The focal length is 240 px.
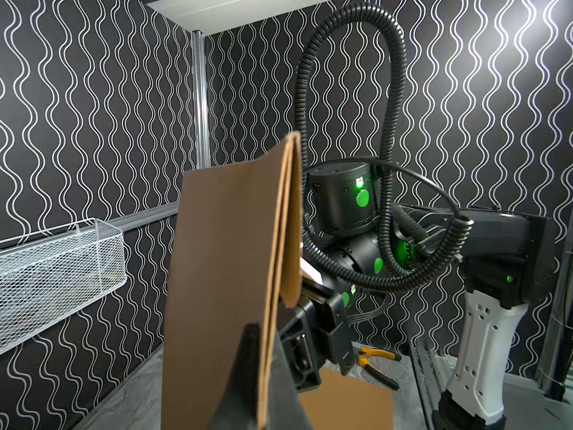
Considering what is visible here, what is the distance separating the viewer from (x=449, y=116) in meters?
0.629

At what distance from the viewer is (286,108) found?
0.758 metres

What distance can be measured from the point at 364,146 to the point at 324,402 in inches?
24.75

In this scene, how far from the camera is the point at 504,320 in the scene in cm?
40.9

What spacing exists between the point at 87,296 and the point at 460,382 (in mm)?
685

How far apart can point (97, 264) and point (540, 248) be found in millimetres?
694

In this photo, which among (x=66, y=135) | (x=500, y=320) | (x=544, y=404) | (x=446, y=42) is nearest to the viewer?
(x=500, y=320)

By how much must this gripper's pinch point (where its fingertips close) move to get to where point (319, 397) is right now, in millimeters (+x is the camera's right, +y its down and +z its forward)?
(88, 371, 523)

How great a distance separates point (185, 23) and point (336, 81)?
0.517 metres

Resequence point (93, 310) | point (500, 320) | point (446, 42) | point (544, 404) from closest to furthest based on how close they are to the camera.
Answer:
point (500, 320) → point (93, 310) → point (446, 42) → point (544, 404)

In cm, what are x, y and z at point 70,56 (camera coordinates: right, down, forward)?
(-46.2, -31.8, 45.6)

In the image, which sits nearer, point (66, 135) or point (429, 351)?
point (66, 135)

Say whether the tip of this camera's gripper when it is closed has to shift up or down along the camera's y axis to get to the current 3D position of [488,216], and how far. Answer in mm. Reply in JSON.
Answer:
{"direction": "up", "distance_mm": 45}

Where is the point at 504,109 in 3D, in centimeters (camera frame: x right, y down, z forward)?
(49.9, -23.0, 59.7)

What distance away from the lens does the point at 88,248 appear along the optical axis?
0.398 metres

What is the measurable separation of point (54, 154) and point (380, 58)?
79.8 centimetres

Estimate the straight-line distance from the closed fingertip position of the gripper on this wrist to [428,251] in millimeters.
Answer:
217

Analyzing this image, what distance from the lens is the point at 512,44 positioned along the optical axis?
56.5 cm

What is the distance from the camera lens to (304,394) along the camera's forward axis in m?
0.625

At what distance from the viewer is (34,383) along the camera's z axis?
1.477 feet

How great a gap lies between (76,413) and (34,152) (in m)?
0.556

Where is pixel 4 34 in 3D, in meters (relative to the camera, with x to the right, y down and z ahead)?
(-0.490, -0.292, 0.355)

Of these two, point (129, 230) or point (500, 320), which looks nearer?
point (500, 320)

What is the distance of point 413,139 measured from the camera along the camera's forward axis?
2.177 ft

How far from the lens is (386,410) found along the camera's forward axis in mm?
605

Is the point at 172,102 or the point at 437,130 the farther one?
the point at 172,102

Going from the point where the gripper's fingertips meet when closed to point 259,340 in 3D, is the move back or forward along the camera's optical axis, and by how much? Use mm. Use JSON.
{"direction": "back", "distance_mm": 19}
